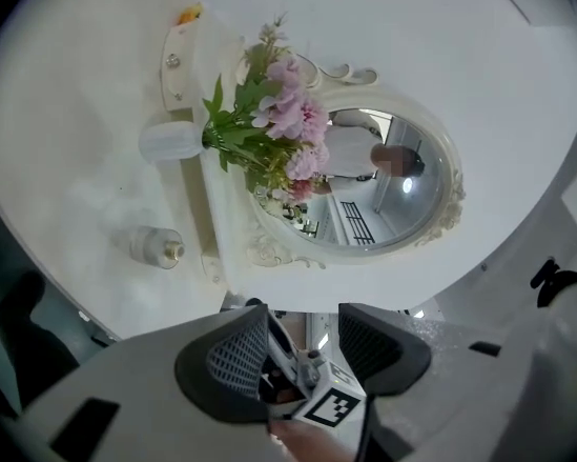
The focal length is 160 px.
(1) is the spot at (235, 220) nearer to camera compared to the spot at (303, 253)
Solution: Yes.
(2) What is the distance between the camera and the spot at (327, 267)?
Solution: 581 mm.
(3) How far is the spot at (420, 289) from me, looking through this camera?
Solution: 710 mm.
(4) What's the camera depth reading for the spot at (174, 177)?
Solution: 301 mm.
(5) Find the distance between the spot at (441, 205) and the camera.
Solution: 381 mm.
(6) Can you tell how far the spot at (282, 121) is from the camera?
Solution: 139 mm.
